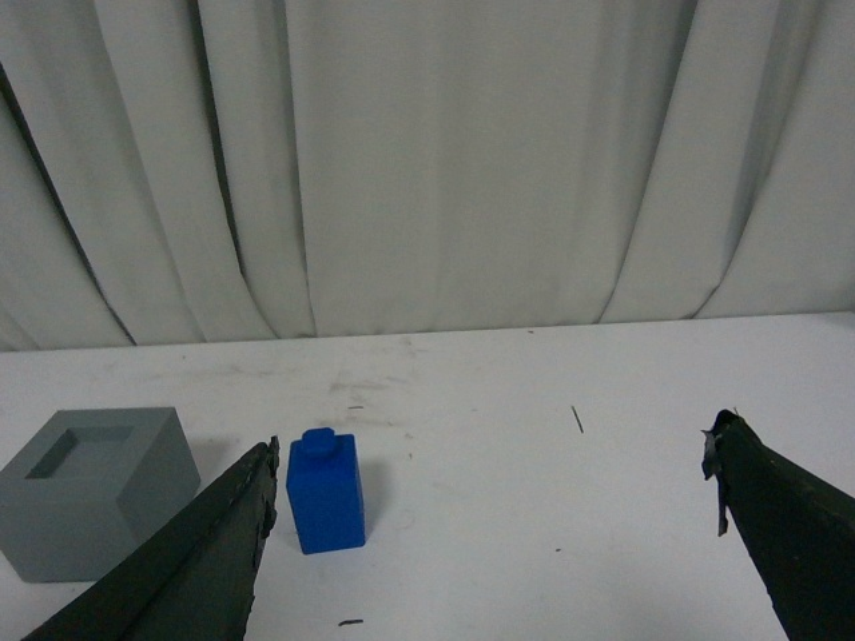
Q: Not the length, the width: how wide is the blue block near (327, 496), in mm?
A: about 48 millimeters
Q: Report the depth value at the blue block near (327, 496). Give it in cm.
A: about 34.7 centimeters
